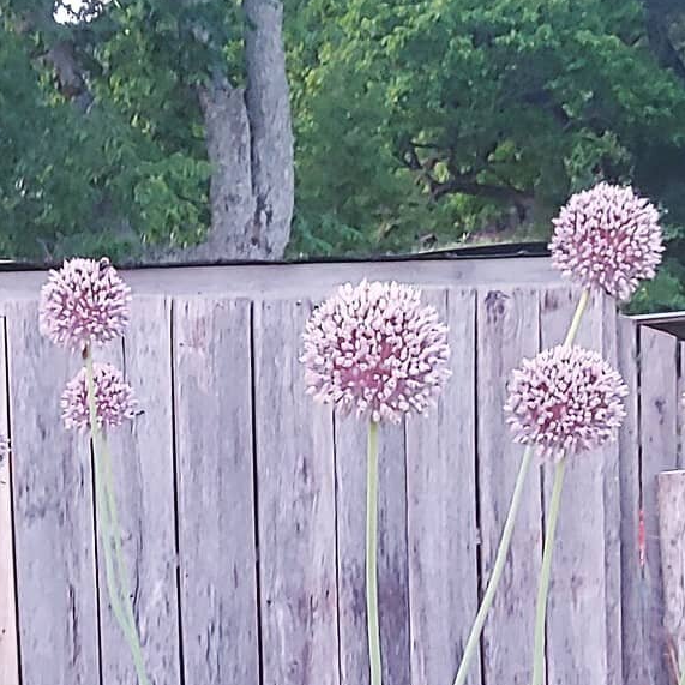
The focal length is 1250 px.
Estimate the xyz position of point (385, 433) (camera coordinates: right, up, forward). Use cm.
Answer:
(14, -29, 395)

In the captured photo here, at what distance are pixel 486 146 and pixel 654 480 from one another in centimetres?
1506

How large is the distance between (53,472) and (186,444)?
1.33ft

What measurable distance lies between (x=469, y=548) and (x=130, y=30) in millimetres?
6048

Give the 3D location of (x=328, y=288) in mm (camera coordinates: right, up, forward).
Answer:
(-46, 170, 4033)

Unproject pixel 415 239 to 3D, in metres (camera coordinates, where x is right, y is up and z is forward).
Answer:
(0.99, 1.39, 17.15)

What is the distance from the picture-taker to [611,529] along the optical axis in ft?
13.9

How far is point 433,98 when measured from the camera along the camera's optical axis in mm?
17616

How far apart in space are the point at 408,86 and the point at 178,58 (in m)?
8.56

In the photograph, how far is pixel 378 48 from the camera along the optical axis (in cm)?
1702

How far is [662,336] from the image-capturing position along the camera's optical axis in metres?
4.39

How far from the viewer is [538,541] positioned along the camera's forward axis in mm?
4041

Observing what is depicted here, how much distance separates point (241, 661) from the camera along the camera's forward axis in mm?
3804

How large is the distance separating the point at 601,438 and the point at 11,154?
251 inches

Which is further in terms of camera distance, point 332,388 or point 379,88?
point 379,88

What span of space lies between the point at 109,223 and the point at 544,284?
4.26m

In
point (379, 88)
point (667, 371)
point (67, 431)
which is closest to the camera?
point (67, 431)

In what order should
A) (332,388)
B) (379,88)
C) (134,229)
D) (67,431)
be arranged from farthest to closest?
1. (379,88)
2. (134,229)
3. (67,431)
4. (332,388)

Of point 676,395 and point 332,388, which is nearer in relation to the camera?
point 332,388

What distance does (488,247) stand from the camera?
4.33m

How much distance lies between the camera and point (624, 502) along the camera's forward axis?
14.3 feet

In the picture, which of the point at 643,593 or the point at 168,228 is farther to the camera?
the point at 168,228

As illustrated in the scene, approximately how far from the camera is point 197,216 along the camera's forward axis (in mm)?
10187
